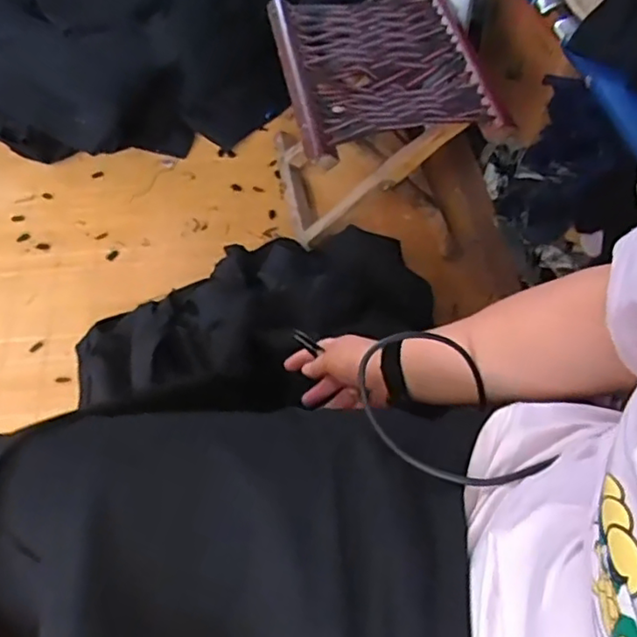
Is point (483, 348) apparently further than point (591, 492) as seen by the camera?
Yes

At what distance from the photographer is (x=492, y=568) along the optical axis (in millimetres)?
325

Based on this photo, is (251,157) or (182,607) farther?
(251,157)

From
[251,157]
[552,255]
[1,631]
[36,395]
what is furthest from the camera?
[251,157]

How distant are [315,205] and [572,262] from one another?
46.6cm

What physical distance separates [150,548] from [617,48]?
682 millimetres

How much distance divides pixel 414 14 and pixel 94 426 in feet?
2.62

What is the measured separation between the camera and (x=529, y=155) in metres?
1.15

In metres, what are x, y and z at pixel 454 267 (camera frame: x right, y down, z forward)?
(0.228, -0.087, 1.024)

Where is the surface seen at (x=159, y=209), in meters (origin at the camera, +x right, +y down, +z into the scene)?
(-0.285, -0.197, 1.091)

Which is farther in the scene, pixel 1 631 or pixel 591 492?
pixel 1 631

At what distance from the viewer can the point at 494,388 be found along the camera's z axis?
0.50 meters

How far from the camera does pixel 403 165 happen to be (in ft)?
2.95

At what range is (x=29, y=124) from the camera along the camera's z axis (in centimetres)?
100.1

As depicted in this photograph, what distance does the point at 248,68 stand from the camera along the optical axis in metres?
1.12

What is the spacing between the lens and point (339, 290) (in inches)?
34.87

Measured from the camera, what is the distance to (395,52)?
87.1 centimetres

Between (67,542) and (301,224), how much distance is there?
0.76m

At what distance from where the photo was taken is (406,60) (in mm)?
863

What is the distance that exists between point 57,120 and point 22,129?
0.06 meters

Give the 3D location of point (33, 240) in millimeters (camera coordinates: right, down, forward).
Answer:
(-483, -134, 1034)

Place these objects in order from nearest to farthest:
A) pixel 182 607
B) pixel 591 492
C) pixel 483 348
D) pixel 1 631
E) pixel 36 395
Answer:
1. pixel 591 492
2. pixel 182 607
3. pixel 1 631
4. pixel 483 348
5. pixel 36 395

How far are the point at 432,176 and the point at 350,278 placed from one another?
344 millimetres
